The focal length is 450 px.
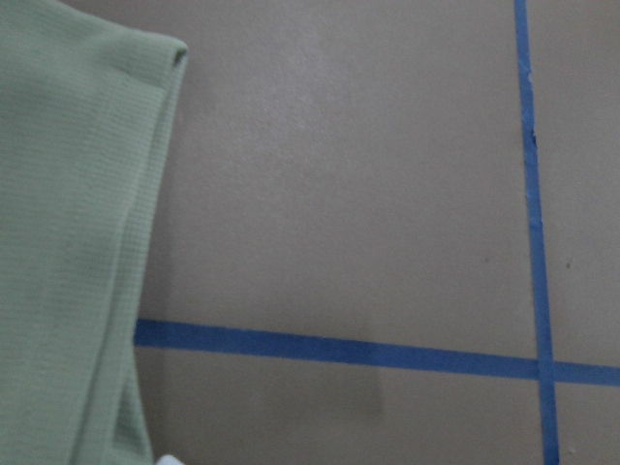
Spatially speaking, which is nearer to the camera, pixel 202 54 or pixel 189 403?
pixel 189 403

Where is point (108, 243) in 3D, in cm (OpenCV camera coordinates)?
(-7.4, 0.5, 16.4)

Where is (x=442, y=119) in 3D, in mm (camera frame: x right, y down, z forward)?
(71, -61, 244)

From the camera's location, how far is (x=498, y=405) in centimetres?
21.2

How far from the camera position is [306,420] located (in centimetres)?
17.9

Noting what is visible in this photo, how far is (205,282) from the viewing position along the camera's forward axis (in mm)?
179

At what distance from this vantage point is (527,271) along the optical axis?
0.24 meters

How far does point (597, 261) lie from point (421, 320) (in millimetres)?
126

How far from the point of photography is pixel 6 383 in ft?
0.47

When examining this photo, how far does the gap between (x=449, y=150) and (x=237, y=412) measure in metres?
0.17

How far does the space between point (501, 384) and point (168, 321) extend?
0.16 metres

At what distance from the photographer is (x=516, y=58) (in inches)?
10.96

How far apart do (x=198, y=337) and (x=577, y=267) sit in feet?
0.69

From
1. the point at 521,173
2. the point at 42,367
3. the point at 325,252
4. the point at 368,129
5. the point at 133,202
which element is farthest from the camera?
the point at 521,173

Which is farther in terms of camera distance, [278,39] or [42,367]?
[278,39]

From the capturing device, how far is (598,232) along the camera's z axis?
0.27 meters

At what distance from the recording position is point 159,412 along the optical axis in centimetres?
16.2

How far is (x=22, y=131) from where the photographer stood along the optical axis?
164mm

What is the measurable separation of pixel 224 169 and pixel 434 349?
0.13 metres

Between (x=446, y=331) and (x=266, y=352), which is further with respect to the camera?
(x=446, y=331)

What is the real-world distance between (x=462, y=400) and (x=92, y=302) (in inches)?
6.41

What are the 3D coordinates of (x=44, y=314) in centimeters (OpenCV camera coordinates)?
(-9.1, 2.8, 15.2)

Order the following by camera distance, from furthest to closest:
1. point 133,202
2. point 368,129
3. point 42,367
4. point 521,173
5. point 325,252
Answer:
point 521,173 → point 368,129 → point 325,252 → point 133,202 → point 42,367
